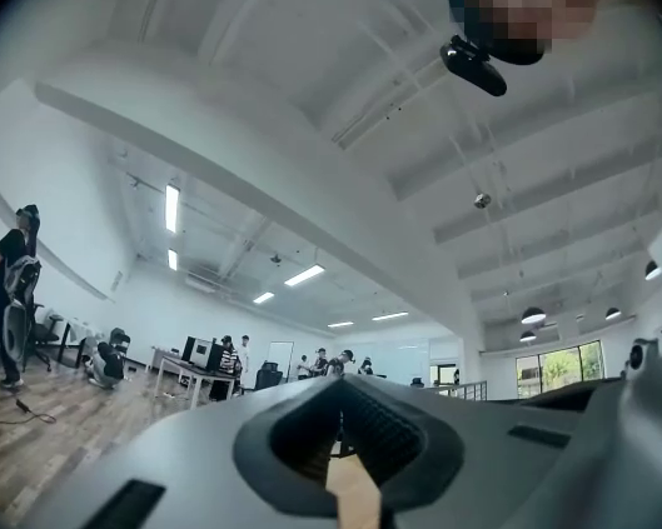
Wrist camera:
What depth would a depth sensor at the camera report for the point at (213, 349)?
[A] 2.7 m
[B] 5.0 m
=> A
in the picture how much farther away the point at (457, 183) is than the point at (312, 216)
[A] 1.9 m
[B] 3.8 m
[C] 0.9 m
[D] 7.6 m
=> C
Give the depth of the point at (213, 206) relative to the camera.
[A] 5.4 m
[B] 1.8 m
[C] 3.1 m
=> C
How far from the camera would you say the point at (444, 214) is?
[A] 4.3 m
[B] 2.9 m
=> B
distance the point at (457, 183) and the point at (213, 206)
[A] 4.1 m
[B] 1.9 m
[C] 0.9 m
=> A
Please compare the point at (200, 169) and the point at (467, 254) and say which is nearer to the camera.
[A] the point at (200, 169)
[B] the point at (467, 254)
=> A
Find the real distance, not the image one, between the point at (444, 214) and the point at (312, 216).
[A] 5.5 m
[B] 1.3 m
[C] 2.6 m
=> C
